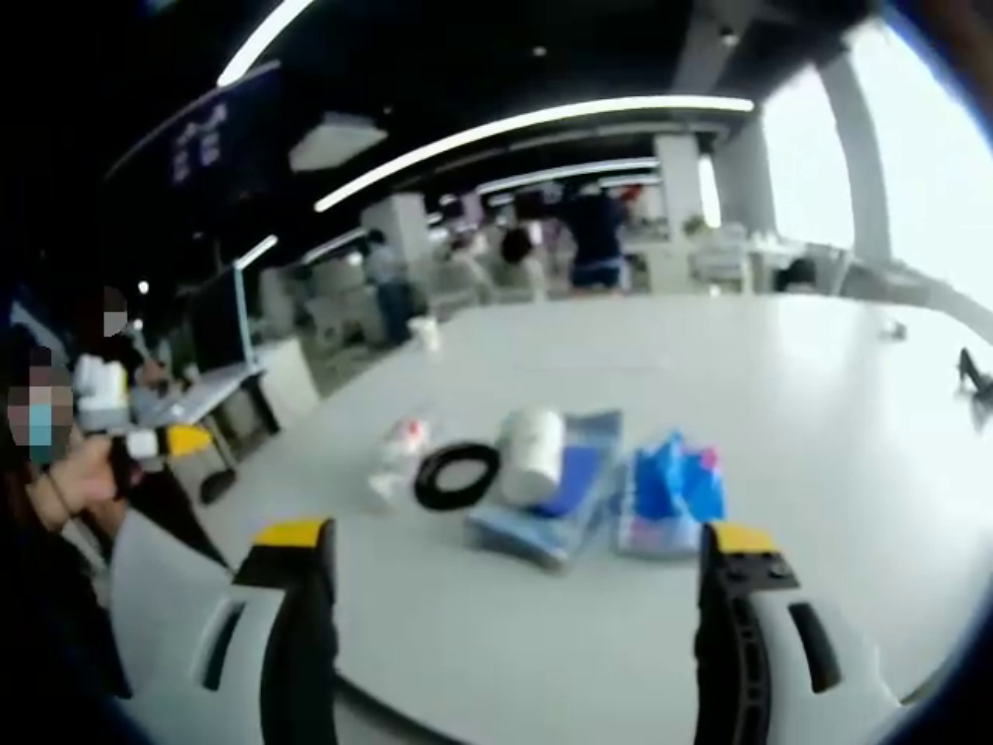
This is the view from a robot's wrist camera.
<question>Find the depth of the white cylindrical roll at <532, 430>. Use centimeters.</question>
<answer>Approximately 31.8 cm</answer>
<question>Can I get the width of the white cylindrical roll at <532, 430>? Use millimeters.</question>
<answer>Approximately 54 mm</answer>
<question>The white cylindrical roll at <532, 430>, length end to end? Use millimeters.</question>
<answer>Approximately 99 mm</answer>
